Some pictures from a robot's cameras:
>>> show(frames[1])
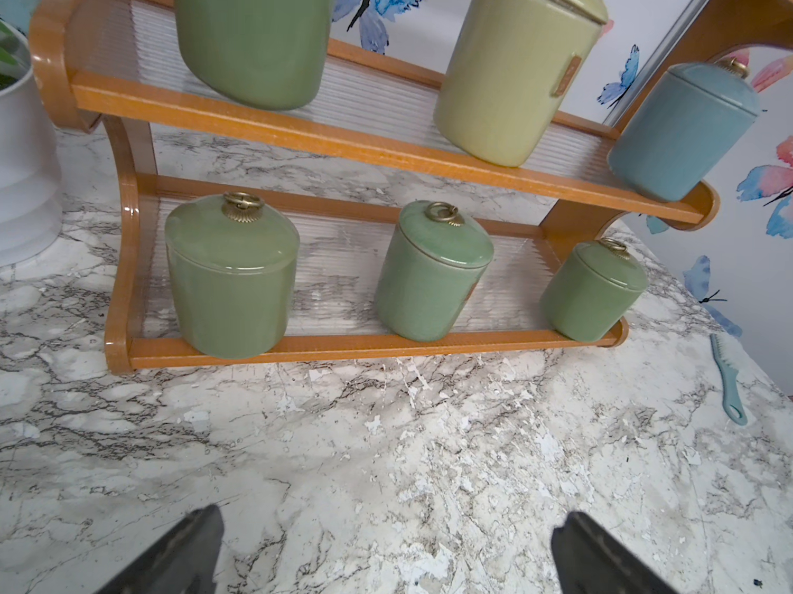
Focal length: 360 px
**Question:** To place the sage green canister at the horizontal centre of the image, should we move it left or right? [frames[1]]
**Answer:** right

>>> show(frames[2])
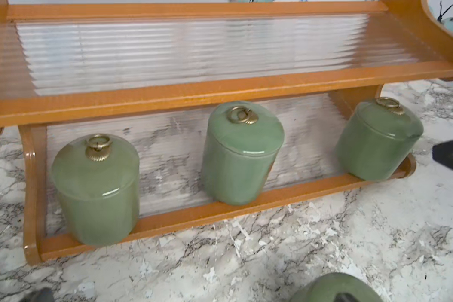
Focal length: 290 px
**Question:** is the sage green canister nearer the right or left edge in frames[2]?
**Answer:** right

